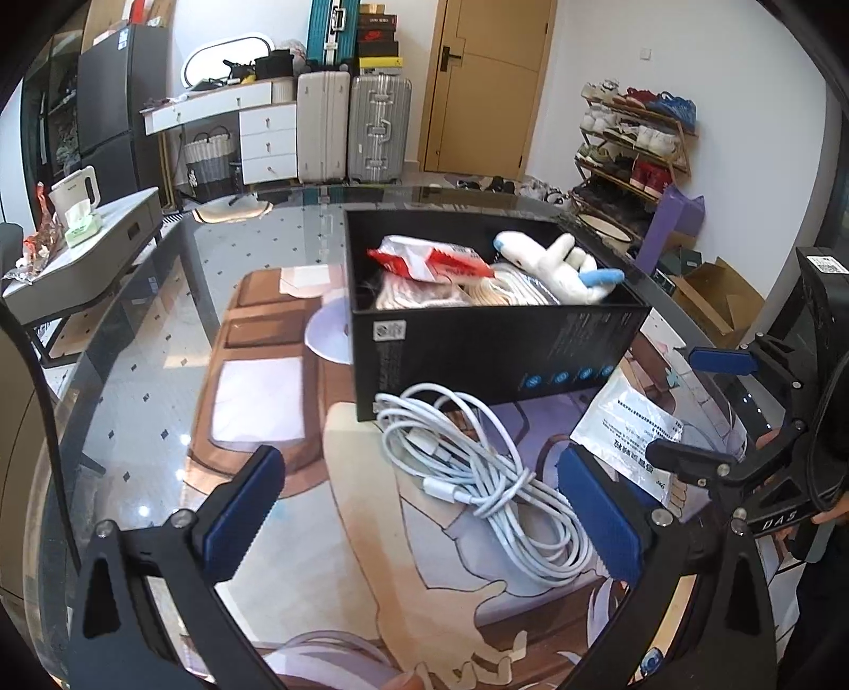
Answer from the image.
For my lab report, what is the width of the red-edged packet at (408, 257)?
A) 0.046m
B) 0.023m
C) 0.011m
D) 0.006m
B) 0.023m
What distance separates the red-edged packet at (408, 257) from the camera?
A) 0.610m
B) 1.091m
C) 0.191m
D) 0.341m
C) 0.191m
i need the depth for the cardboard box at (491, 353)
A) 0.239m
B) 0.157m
B) 0.157m
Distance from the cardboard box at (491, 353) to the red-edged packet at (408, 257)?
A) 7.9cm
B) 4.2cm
A) 7.9cm
